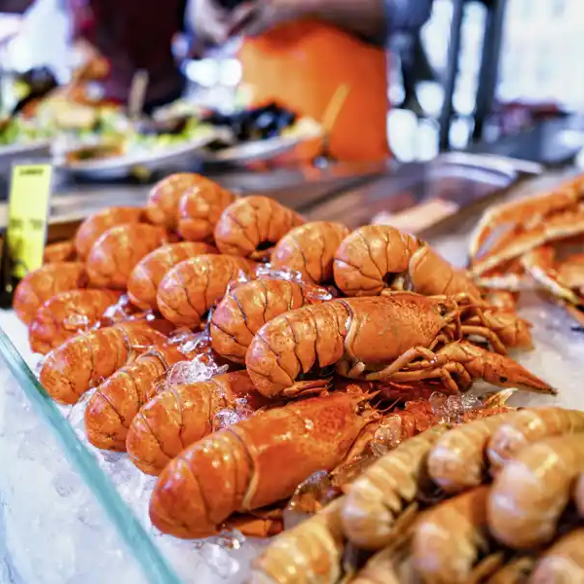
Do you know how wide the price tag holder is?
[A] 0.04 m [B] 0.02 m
A
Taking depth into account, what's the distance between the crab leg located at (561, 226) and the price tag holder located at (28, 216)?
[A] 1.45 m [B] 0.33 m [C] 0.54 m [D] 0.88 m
C
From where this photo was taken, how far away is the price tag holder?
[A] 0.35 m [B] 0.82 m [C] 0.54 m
B
